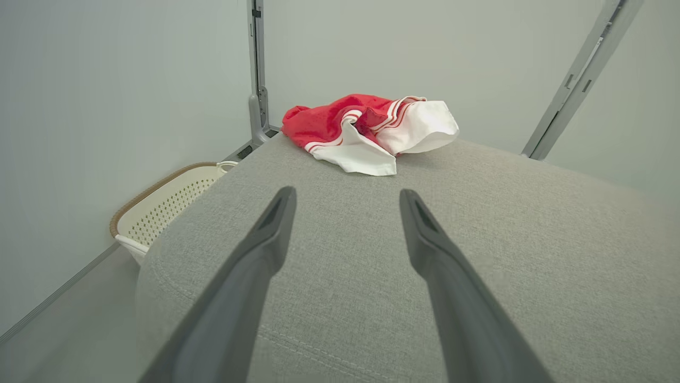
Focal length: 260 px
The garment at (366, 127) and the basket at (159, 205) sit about 54 centimeters from each other.
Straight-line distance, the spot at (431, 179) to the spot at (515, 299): 19 centimeters.
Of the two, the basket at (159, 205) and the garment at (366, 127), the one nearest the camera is the garment.
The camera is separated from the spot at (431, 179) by 39 centimeters.
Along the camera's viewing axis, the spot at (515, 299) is 26 centimeters out.
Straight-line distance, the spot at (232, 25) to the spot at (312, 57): 27 centimeters.
